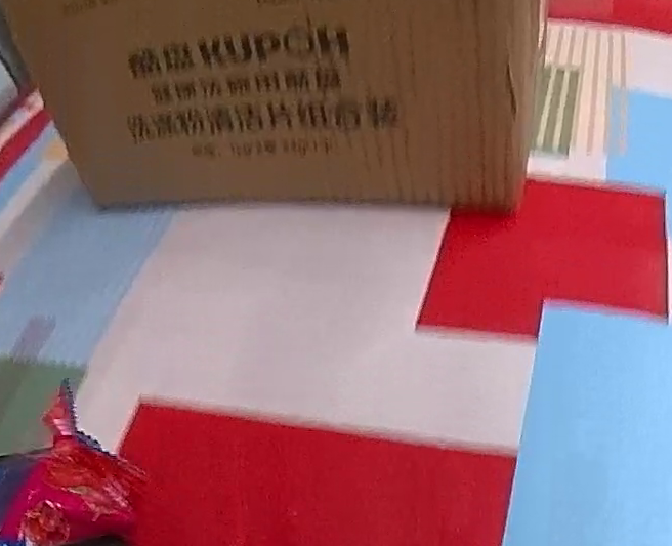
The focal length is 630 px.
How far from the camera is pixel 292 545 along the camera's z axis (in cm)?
18.8

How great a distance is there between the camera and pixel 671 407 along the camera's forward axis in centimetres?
19.2

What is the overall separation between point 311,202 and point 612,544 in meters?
0.208

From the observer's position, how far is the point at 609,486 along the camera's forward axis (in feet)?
0.579

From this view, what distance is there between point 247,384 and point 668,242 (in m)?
0.185

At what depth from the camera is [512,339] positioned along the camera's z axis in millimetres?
226

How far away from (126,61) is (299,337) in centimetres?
15.0

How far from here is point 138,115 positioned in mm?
289

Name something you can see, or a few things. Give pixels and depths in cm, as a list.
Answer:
- brown cardboard box [290,45]: 24.1 cm

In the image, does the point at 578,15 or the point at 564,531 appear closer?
the point at 564,531

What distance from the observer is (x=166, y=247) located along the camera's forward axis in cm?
31.3

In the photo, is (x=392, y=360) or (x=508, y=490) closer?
(x=508, y=490)

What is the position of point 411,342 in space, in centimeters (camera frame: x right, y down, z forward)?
(2.8, 2.6, 23.5)

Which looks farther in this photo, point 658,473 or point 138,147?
point 138,147

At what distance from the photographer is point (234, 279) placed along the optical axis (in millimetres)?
283

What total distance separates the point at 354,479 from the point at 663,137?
24.4cm

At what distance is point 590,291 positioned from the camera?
235 millimetres

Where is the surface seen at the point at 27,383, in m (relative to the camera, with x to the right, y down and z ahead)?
(-0.148, 0.042, 0.273)
